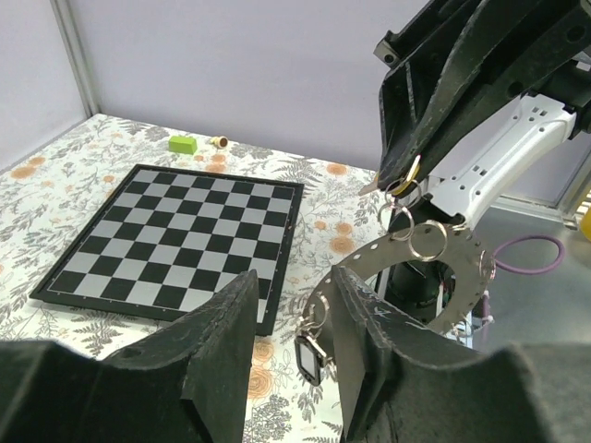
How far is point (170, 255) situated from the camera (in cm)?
57.1

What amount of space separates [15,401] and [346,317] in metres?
0.080

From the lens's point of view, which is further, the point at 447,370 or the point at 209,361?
the point at 209,361

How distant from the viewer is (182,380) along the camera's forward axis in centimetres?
5.5

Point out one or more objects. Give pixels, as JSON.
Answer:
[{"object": "keyring", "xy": [367, 253]}, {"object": "black key", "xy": [308, 357]}]

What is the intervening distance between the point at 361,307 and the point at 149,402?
6.0 cm

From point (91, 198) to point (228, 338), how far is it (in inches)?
27.41

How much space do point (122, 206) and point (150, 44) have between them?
0.369 metres

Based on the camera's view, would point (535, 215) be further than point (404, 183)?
Yes

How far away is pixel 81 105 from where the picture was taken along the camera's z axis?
3.015 ft

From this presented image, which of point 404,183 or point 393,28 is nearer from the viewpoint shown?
point 404,183

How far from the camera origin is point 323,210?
695 millimetres

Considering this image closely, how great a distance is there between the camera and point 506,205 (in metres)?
0.727

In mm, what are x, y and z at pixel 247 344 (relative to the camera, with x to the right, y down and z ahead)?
(-15, 37, 119)

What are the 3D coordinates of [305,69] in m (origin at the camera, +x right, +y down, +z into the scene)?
(0.018, -0.283, 0.741)

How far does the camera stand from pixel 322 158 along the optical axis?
0.845 m

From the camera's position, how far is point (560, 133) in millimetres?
462

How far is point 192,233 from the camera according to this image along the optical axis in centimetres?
60.7
